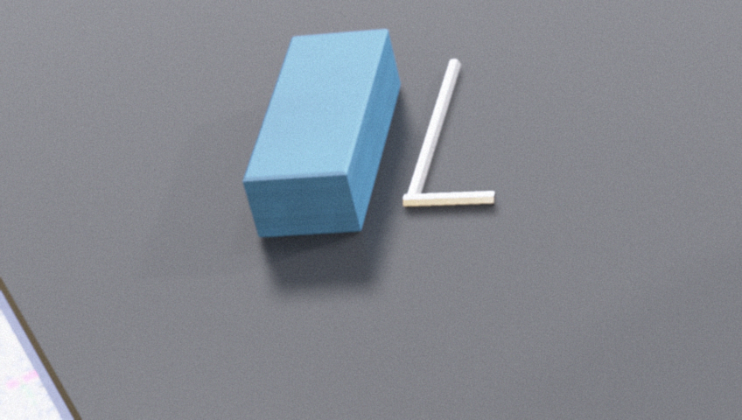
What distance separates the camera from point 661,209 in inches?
28.27

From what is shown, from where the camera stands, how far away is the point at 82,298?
2.434 ft

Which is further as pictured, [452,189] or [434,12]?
[434,12]

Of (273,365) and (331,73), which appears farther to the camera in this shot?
(331,73)

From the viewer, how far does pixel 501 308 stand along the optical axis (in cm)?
69.5

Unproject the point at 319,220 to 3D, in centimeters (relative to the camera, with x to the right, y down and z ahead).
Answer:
(-1.6, 0.3, 73.9)

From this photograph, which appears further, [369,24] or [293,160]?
[369,24]

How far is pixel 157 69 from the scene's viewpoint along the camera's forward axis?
0.844m

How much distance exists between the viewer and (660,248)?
703mm

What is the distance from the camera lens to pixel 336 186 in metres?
0.730

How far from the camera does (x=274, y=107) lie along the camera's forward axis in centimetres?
76.4

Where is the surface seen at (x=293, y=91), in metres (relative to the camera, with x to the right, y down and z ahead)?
(-0.025, -0.039, 0.769)

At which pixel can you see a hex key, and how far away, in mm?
(427, 154), 761 mm

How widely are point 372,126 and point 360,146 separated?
0.017 m

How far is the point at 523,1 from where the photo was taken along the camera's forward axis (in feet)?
2.727

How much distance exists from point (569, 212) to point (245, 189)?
102 mm

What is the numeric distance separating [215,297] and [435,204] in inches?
2.97

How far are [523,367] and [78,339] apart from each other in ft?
0.475
